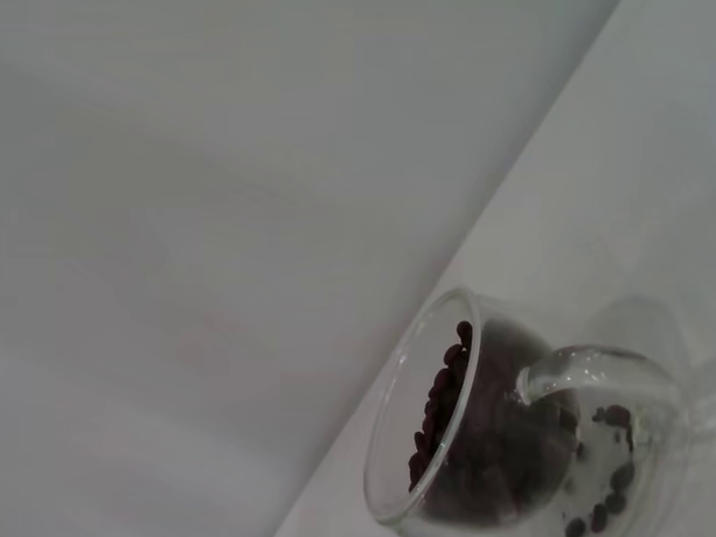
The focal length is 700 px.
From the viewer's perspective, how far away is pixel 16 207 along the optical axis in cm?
56.1

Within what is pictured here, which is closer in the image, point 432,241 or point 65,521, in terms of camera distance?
point 432,241

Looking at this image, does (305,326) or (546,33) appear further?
(305,326)

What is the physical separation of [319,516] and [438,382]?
39.8 centimetres

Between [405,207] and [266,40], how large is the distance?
15.8 cm

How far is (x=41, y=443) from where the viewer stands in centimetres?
68.4

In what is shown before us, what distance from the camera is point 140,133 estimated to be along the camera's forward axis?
52.6cm

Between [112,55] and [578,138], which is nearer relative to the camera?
[578,138]

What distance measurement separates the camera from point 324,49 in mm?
487

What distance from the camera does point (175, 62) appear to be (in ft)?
1.633

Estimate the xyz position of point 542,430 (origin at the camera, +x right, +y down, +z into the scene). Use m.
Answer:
(0.058, 0.051, 0.225)

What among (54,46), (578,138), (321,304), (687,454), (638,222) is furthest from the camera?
(321,304)

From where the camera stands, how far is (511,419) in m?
0.220

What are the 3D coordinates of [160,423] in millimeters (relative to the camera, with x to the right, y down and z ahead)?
(-185, 145, 670)

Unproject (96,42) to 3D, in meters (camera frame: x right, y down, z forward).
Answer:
(-0.181, -0.156, 0.494)

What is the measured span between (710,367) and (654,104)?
0.513ft

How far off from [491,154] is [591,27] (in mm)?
106

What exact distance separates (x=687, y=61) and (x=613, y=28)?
108 millimetres

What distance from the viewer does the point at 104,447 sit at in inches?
27.05

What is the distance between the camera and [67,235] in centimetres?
57.1

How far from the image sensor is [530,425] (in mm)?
223

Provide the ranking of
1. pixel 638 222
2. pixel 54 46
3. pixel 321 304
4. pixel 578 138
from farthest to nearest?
pixel 321 304 → pixel 54 46 → pixel 578 138 → pixel 638 222

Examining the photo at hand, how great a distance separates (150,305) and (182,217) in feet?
0.301
